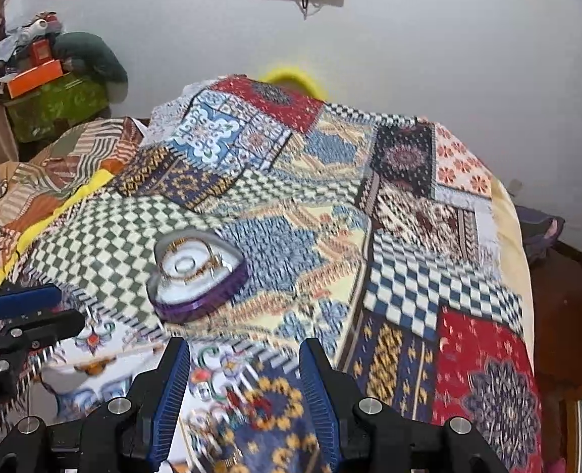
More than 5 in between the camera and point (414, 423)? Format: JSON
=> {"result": false}
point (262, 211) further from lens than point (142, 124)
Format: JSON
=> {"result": false}
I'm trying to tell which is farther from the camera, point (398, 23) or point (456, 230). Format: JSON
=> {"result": "point (398, 23)"}
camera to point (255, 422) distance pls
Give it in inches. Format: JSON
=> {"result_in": 7.2}
